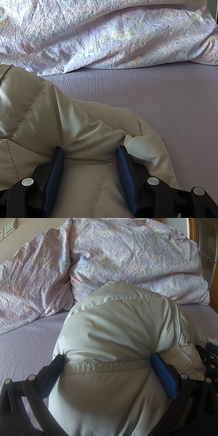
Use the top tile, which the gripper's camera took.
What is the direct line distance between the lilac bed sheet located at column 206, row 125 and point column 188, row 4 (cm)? 29.7 cm
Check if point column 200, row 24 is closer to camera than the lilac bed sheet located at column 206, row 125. no
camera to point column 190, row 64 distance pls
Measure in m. 0.318 m
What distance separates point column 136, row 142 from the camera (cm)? 11.1 cm
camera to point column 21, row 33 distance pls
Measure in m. 0.243 m
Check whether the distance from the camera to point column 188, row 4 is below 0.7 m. yes
